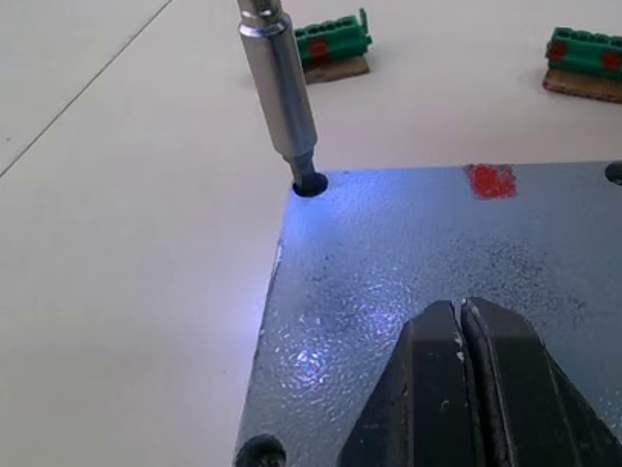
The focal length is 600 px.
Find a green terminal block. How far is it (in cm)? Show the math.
Pixel: (575, 51)
Endpoints: (610, 79), (616, 36)
Apparent span = sqrt((616 - 610)^2 + (79 - 36)^2) = 43 px
Actual span ≈ 1.6 cm
Distance from the camera = focal length * actual span / apparent span = 600 * 1.6 / 43 = 22.3 cm
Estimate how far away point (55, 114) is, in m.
0.238
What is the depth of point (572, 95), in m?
0.229
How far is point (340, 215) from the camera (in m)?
0.128
